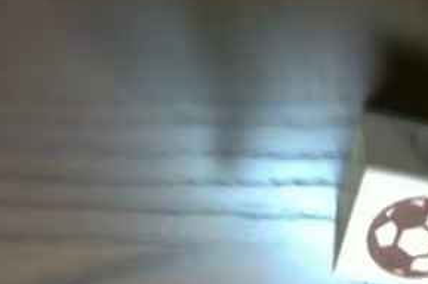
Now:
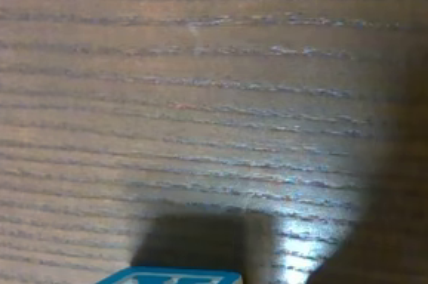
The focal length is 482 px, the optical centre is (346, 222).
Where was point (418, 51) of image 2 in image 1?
out of view
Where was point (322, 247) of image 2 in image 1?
out of view
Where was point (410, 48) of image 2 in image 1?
out of view
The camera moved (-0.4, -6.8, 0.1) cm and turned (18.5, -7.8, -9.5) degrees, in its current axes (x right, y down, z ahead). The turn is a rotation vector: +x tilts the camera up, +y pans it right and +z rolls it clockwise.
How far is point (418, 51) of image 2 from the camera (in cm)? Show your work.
In image 1: out of view, so can't triangulate
Estimated depth: about 8.9 cm
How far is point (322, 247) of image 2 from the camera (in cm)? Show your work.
In image 1: out of view, so can't triangulate
Estimated depth: about 10.2 cm
